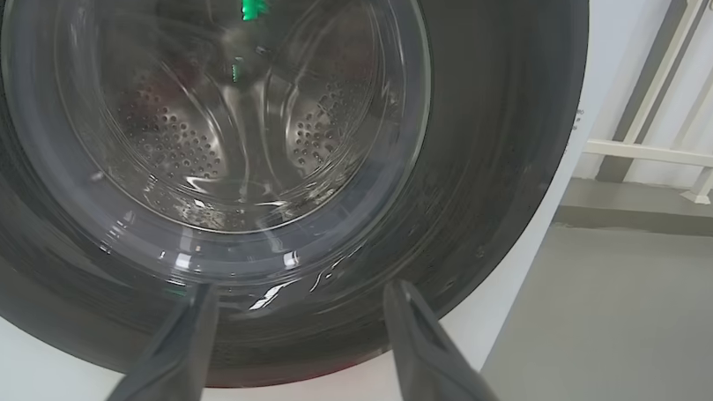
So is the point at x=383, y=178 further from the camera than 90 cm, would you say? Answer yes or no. no
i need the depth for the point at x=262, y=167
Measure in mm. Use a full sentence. Seen from the camera, the point at x=262, y=167 lies at a depth of 388 mm.
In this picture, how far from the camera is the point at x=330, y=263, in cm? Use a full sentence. The camera is separated from the point at x=330, y=263 by 38 cm.
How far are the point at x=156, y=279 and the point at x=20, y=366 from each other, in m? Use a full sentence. A string stretched from the point at x=156, y=279 to the point at x=20, y=366 would measure 0.18 m.
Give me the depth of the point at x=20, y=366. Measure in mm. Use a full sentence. The camera is separated from the point at x=20, y=366 by 369 mm.
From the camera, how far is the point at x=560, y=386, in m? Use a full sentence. From the lens, the point at x=560, y=386 is about 0.77 m away.
